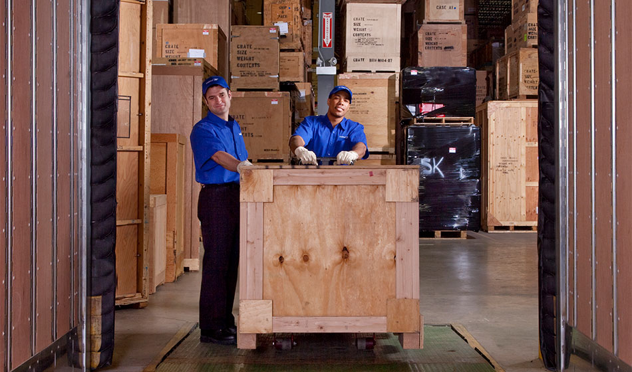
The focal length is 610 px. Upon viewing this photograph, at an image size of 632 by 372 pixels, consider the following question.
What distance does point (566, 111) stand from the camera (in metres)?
3.44

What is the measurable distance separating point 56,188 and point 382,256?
5.82 feet

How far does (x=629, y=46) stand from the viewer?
261 cm

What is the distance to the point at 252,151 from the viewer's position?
880 cm

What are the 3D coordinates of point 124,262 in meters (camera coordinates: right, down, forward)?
(-1.60, 0.64, 5.12)

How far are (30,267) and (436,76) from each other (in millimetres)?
7980

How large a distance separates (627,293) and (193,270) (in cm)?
542

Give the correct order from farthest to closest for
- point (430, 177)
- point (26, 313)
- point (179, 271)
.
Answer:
point (430, 177) → point (179, 271) → point (26, 313)

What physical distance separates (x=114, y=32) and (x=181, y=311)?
102 inches

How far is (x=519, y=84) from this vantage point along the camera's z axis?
35.2 feet

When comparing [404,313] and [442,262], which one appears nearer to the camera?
[404,313]

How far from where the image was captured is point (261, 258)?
342cm

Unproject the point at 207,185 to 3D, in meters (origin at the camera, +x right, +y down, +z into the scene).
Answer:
(-0.74, 0.00, 4.14)

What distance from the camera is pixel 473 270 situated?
7422mm

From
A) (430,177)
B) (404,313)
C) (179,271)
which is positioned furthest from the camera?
(430,177)

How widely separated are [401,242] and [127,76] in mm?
2904

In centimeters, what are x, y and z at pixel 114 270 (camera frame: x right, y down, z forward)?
(-118, 49, 358)

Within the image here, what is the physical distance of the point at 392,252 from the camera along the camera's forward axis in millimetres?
3443

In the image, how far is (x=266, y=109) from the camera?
879cm

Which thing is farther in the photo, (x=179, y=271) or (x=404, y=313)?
(x=179, y=271)

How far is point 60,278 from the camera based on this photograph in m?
3.21

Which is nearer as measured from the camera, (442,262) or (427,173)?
(442,262)

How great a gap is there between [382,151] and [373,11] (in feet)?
7.19
